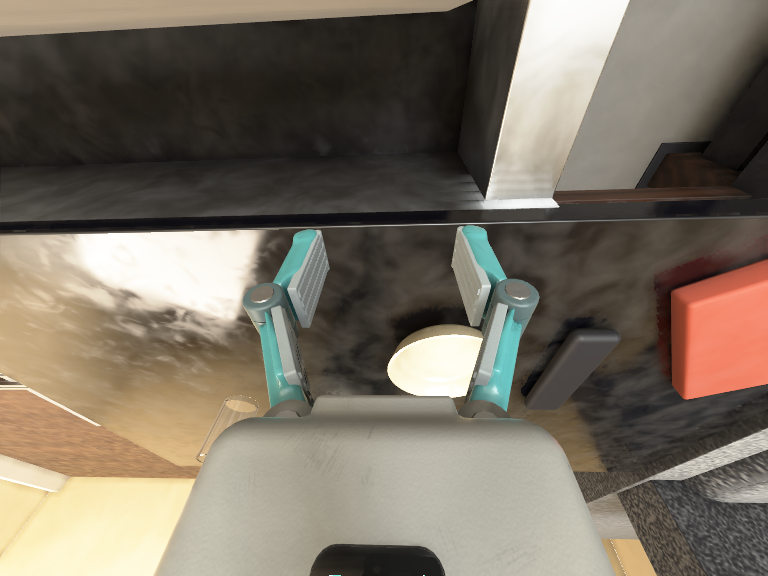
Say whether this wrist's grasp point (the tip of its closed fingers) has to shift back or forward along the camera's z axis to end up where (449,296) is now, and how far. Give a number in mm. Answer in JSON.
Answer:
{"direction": "forward", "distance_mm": 137}

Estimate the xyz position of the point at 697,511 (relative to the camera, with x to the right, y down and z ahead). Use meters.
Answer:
(0.684, 0.487, 0.593)

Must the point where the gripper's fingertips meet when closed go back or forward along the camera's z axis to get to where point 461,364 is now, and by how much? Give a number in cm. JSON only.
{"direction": "forward", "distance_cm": 20.2}

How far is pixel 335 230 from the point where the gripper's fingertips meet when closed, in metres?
0.104

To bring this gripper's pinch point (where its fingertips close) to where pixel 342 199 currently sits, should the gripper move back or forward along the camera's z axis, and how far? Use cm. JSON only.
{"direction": "forward", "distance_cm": 12.1}

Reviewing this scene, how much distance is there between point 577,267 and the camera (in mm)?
244

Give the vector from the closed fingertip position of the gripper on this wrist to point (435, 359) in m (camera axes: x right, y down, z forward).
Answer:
(0.061, 0.103, 0.202)

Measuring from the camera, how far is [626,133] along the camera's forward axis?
560 mm

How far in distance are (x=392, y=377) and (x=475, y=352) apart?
0.333 feet

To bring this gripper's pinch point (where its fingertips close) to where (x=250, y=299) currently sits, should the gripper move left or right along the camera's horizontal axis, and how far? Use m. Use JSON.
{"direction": "left", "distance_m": 0.051}

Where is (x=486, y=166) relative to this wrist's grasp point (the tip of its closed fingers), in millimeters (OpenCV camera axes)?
(88, -93, 104)

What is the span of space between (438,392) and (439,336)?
0.404 feet

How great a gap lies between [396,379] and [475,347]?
0.099m

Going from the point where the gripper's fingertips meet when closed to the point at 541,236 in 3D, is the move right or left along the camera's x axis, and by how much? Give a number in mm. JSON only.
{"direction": "right", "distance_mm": 127}

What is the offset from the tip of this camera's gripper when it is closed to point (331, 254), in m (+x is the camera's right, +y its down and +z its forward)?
(-0.049, -0.015, 0.105)

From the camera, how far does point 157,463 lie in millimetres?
2374

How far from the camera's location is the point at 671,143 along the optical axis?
567 mm

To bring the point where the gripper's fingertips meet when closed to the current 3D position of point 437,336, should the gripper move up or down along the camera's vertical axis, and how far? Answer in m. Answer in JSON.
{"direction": "down", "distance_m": 0.061}

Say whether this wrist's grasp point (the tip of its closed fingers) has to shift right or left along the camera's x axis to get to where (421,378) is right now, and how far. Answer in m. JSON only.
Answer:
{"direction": "right", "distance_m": 0.045}

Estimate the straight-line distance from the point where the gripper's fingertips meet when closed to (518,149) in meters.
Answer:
0.163
